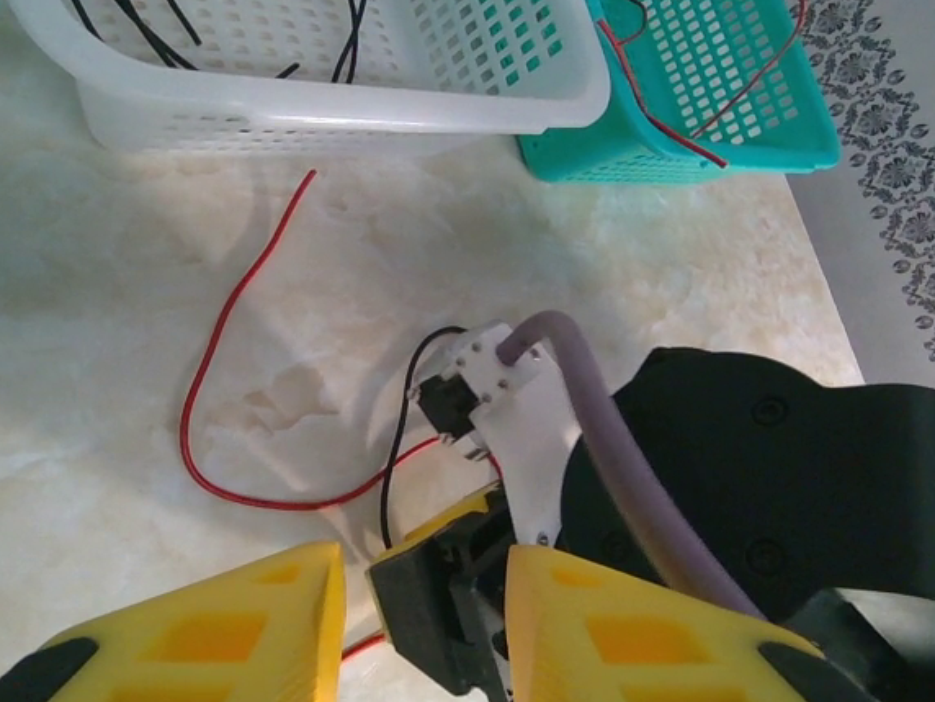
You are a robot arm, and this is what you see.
**In which direction and by how much should the end effector translate sideways to align with the white basket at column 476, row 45, in centimeters? No need to be exact. Spell it out.**
Three centimetres to the right.

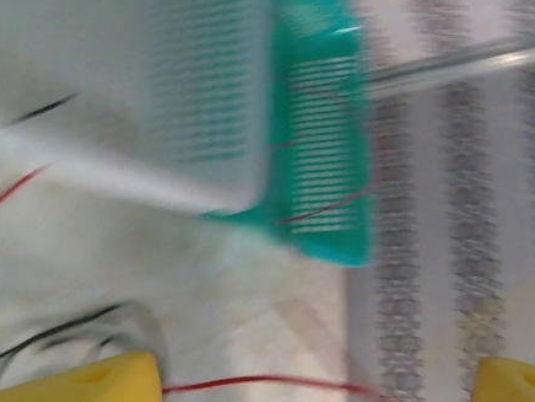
**In which direction and by how much should the end effector translate sideways to align with the white basket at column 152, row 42, in centimeters? No need to be exact. Spell it out.**
Fifteen centimetres to the left.

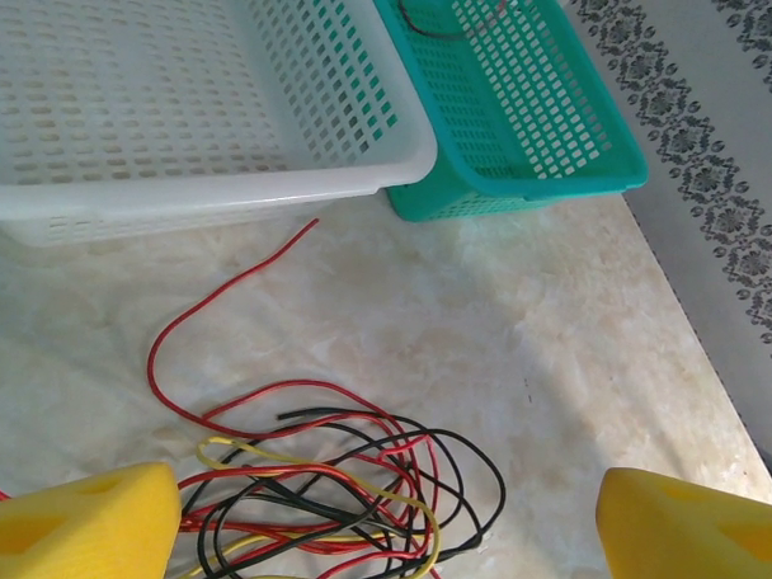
**In which direction and by how much should the end effector translate sideways to align with the white basket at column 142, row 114, in centimeters? No need to be exact. Spell it out.**
Sixteen centimetres to the left.

